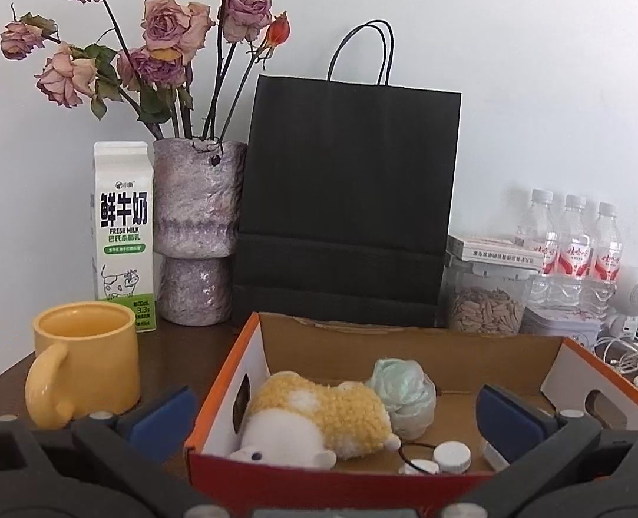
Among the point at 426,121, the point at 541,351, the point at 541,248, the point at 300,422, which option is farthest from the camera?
the point at 541,248

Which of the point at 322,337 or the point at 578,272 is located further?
the point at 578,272

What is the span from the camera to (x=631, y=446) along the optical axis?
0.071m

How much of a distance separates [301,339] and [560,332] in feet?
1.133

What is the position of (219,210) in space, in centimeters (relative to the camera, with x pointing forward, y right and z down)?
(53.2, -12.3, -6.0)

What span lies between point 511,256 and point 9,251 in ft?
2.675

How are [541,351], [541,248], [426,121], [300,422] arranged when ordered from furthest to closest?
1. [541,248]
2. [426,121]
3. [541,351]
4. [300,422]

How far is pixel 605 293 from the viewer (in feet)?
1.928

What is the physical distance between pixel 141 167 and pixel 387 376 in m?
0.367

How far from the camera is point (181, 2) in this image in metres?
0.587

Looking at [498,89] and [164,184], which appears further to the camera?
[498,89]

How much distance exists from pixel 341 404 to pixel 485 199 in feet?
1.458

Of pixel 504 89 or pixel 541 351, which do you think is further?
pixel 504 89

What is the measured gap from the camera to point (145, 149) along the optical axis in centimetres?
50.7

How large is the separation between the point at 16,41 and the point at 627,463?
2.182ft

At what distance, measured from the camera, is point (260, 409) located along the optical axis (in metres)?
0.284

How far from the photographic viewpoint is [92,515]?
0.172ft

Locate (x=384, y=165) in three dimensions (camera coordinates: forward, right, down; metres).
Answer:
(0.515, 0.077, -0.112)

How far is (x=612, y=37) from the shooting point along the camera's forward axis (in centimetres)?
56.1

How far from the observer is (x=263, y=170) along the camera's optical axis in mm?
525

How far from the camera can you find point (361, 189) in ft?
1.710

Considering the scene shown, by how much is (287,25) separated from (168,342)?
0.378 meters

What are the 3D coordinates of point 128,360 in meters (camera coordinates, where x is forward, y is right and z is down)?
(0.339, -0.161, 0.083)
